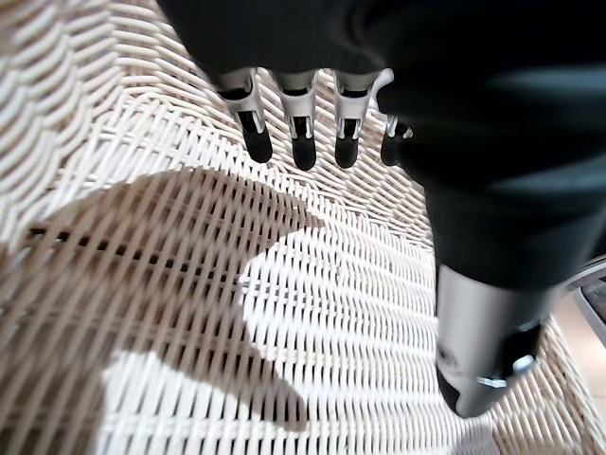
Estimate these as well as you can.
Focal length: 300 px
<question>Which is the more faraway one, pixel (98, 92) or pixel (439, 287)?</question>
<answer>Looks like pixel (98, 92).</answer>
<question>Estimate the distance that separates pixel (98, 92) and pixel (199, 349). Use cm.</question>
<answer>I'd say 12.2 centimetres.</answer>
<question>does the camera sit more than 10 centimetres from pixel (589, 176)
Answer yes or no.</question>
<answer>no</answer>
